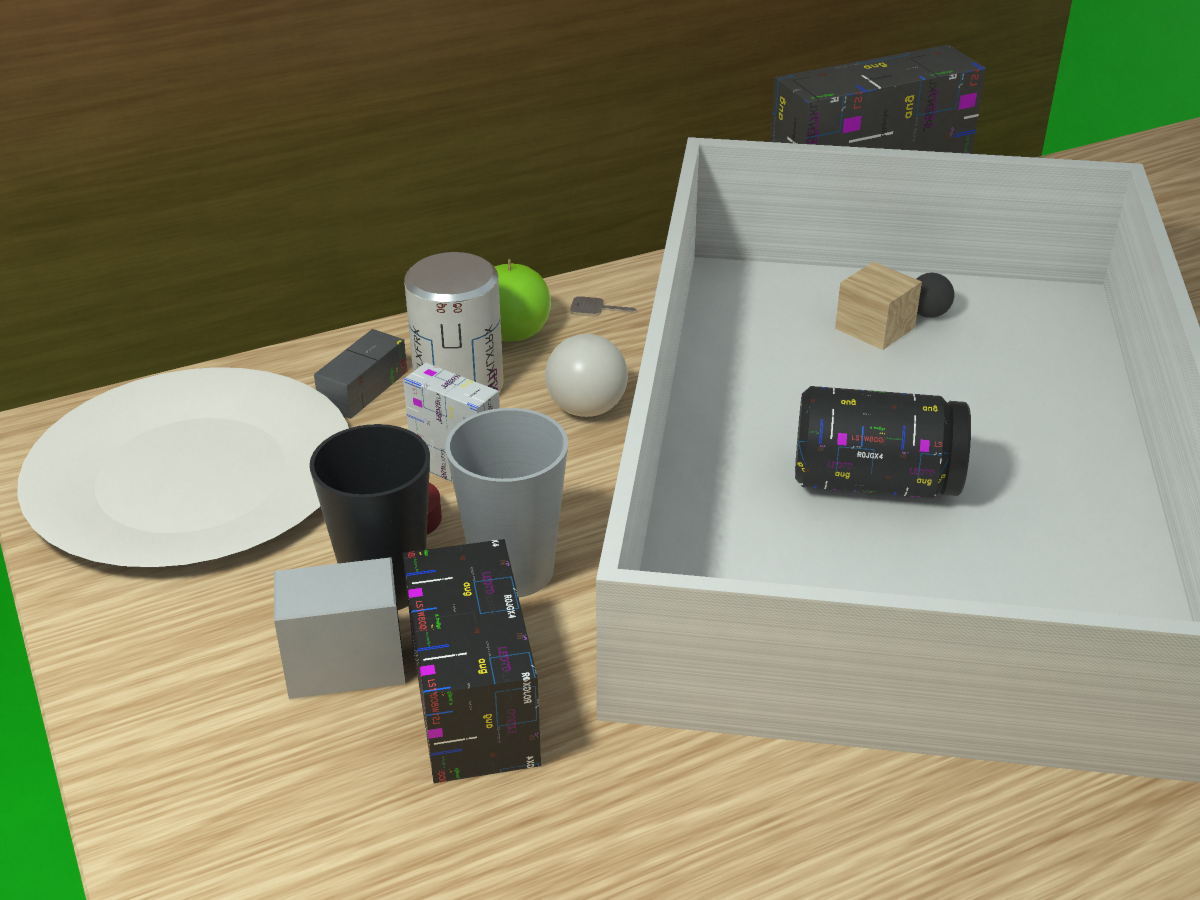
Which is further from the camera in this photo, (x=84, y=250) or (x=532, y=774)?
(x=84, y=250)

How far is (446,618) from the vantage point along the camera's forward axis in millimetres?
885

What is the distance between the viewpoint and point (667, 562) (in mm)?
1039

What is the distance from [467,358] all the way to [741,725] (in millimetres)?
400

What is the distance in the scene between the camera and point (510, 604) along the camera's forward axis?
89.5 centimetres

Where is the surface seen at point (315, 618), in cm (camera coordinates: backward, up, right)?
(-90.0, -10.4, -17.6)

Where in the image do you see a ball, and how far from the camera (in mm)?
[934, 295], 1272 mm

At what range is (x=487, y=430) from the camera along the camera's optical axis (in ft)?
3.289

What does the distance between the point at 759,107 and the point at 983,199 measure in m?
0.494

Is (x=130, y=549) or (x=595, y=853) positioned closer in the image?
(x=595, y=853)

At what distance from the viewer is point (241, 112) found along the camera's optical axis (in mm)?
1461

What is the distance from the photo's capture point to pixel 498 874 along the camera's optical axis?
32.73 inches

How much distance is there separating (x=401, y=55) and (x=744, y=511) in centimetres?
69.0

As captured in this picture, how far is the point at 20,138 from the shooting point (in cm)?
137.9

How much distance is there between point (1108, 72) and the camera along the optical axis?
146.93 inches

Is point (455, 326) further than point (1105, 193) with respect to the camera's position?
No

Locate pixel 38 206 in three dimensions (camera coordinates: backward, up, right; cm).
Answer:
(-142.2, 23.7, -54.7)

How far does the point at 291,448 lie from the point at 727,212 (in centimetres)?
47.1
